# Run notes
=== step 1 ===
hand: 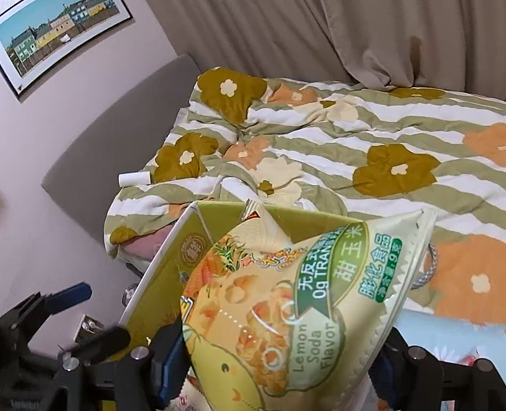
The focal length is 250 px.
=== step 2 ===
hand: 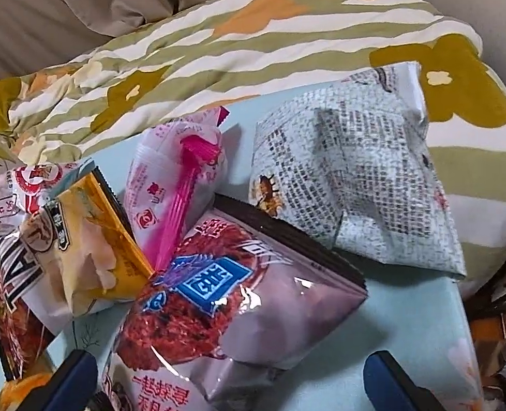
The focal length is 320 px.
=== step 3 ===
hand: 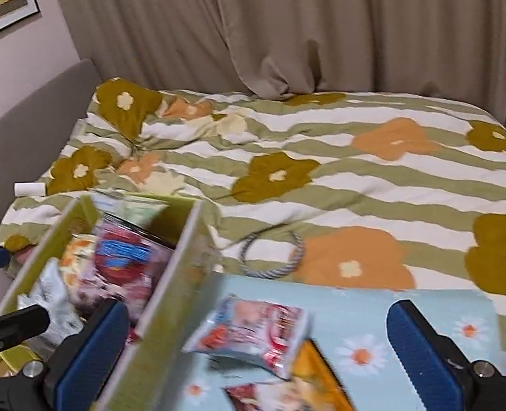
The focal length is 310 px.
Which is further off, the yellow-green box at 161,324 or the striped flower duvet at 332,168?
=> The striped flower duvet.
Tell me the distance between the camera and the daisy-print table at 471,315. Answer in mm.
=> 319 mm.
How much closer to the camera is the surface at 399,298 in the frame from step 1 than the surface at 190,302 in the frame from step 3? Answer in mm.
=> 332 mm.
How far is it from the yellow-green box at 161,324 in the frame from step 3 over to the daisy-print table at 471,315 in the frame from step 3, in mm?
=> 400 mm.
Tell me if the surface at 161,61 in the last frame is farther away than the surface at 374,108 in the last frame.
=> Yes.
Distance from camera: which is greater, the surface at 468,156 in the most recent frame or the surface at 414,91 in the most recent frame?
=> The surface at 414,91 in the most recent frame.
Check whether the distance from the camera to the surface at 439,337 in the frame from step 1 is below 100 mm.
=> No.
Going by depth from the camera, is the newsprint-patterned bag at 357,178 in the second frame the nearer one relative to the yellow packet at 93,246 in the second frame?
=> Yes.
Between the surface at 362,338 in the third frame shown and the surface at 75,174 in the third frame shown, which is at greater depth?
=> The surface at 75,174 in the third frame shown.
